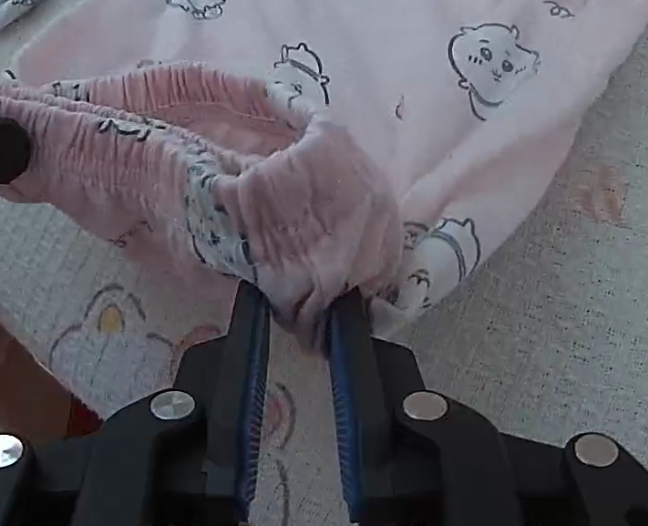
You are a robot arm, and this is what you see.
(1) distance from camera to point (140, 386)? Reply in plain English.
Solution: 20.6cm or so.
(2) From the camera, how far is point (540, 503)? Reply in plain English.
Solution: About 6.8cm from the camera.
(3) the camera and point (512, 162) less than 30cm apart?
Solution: Yep.
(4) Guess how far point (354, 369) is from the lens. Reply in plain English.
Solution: It's roughly 9.1cm from the lens.
